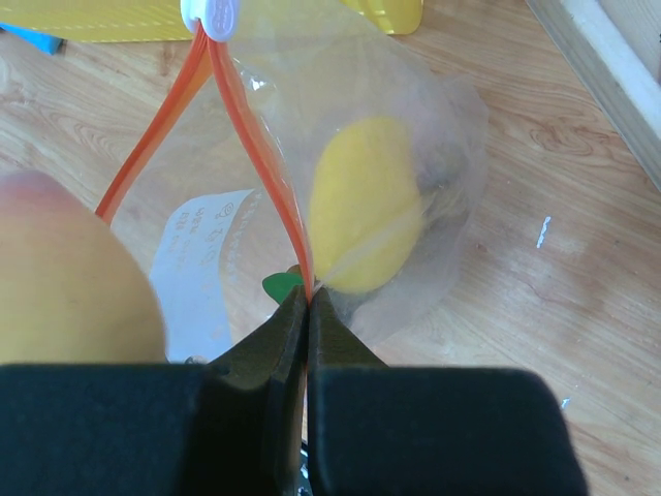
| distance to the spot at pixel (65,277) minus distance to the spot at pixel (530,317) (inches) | -9 |
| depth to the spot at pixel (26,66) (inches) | 19 |
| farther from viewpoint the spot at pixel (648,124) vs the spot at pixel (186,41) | spot at pixel (186,41) |
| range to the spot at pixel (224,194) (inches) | 17 |
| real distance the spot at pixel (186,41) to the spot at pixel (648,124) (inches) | 16 |
